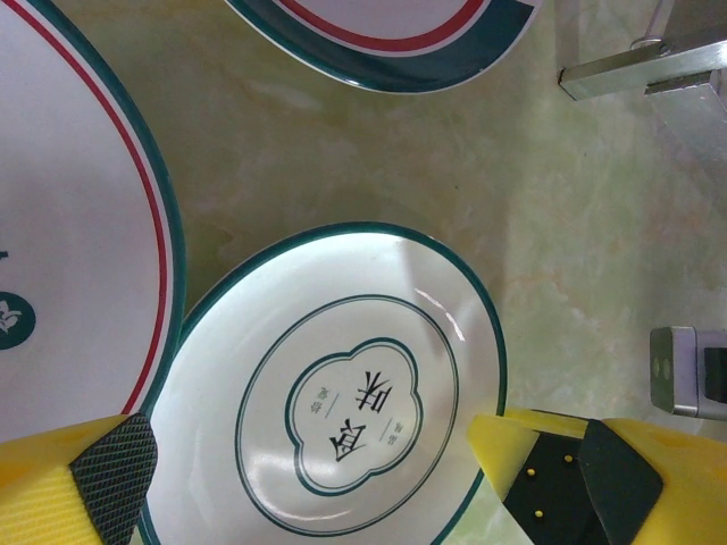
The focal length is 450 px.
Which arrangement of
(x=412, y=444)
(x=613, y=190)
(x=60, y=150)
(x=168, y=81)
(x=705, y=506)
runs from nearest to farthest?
(x=705, y=506), (x=60, y=150), (x=168, y=81), (x=412, y=444), (x=613, y=190)

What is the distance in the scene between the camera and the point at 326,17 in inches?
6.80

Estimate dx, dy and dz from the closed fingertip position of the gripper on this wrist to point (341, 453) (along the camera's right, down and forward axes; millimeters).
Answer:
(-12, 56, 116)

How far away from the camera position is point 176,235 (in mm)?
145

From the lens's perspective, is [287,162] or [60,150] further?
[287,162]

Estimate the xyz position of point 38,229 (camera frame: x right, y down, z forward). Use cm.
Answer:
(-10.2, -1.3, 13.9)

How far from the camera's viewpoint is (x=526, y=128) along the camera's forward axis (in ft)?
0.825

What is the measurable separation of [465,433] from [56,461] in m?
0.216

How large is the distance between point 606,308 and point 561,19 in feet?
0.626

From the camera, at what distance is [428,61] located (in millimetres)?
191

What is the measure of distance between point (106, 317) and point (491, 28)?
20.1cm

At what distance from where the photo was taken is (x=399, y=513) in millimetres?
232

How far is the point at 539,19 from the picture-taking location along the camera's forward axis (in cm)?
24.6

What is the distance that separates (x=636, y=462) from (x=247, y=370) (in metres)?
0.139

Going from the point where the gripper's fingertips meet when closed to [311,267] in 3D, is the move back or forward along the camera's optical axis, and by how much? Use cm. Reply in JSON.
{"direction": "forward", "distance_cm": 8.3}

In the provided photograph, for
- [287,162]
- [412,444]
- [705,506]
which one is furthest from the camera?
[412,444]

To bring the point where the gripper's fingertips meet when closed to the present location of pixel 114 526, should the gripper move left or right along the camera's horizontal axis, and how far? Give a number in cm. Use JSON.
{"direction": "left", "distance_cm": 4.7}

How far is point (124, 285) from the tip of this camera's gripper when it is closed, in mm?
98

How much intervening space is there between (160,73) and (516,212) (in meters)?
0.191

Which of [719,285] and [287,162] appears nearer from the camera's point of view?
[287,162]

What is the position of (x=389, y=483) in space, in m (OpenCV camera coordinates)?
(0.013, 0.108, 0.228)

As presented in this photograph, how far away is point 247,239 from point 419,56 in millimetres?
107

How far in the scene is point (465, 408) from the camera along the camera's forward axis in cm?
24.7

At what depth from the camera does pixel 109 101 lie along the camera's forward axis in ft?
0.429

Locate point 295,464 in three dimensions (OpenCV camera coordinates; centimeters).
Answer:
(-3.0, 8.7, 19.9)

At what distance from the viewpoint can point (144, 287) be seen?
14.7 cm

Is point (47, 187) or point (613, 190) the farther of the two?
point (613, 190)
